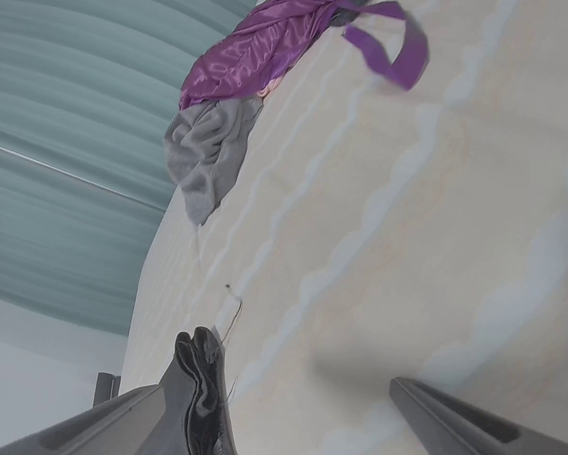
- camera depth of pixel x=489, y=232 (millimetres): 75
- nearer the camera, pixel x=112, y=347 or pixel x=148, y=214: pixel x=148, y=214
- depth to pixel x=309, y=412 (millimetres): 102
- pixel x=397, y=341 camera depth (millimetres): 87
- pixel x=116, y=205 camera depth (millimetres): 1548
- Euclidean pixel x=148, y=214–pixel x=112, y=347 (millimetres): 1562
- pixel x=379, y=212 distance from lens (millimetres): 122
